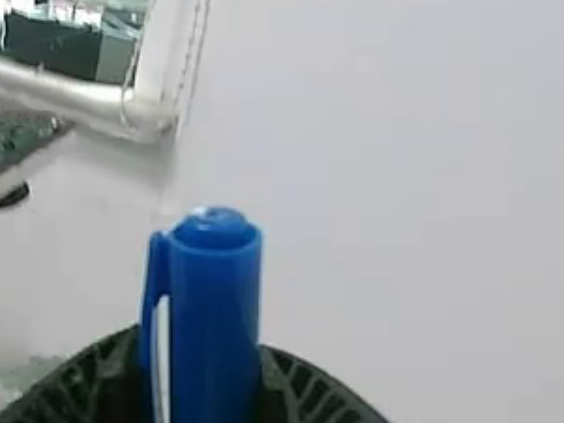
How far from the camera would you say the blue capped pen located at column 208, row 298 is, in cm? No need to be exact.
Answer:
roughly 11 cm
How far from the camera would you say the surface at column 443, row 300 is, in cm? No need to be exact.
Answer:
roughly 56 cm
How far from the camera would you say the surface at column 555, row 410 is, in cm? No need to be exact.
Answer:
roughly 51 cm
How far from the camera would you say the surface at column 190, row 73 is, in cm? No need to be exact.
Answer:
roughly 71 cm
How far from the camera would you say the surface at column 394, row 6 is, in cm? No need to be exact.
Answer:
roughly 59 cm
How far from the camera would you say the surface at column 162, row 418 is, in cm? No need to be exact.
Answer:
roughly 12 cm
